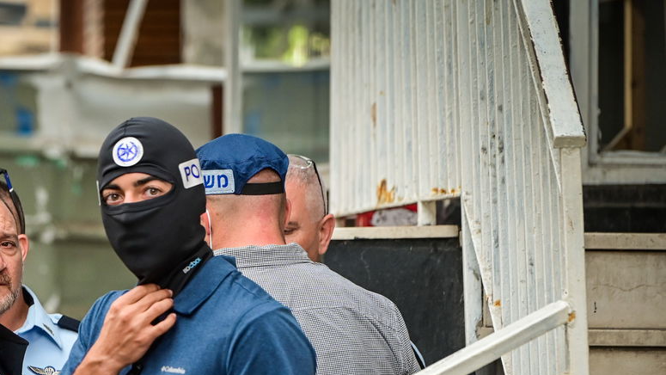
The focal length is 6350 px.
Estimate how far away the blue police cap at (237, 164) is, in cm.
1060.0
